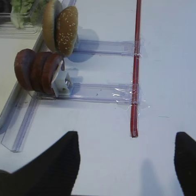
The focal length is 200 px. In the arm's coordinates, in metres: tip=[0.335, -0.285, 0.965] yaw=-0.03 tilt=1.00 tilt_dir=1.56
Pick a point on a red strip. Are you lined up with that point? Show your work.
Red strip: pixel (136, 61)
Going straight down, the gripper lands at: (129, 194)
Gap right in the picture: about 0.015 m
Gap up in the picture: about 0.234 m
Picture right, in the arm's axes = (cos(yaw), sin(yaw)) = (cos(-0.03), sin(-0.03)) = (1.000, -0.030)
Picture up, in the arm's axes = (-sin(yaw), cos(yaw)) = (0.030, 1.000)
Move = gap right * picture right + gap up * picture up = 0.015 * (1.000, -0.030) + 0.234 * (0.030, 1.000) = (0.022, 0.234) m
New position = tip + move = (0.335, -0.285) + (0.022, 0.234) = (0.357, -0.051) m
Length of the move = sqrt(0.022^2 + 0.234^2) = 0.235 m
Lined up (within 0.02 m)? 0.235 >= 0.02, so no
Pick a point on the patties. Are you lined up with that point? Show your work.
Patties: pixel (37, 71)
Going straight down, the gripper lands at: (129, 194)
Gap right in the picture: about -0.135 m
Gap up in the picture: about 0.152 m
Picture right, in the arm's axes = (cos(yaw), sin(yaw)) = (cos(-0.03), sin(-0.03)) = (1.000, -0.030)
Picture up, in the arm's axes = (-sin(yaw), cos(yaw)) = (0.030, 1.000)
Move = gap right * picture right + gap up * picture up = -0.135 * (1.000, -0.030) + 0.152 * (0.030, 1.000) = (-0.130, 0.156) m
New position = tip + move = (0.335, -0.285) + (-0.130, 0.156) = (0.205, -0.129) m
Length of the move = sqrt((-0.130)^2 + 0.156^2) = 0.203 m
Lined up (within 0.02 m)? 0.203 >= 0.02, so no
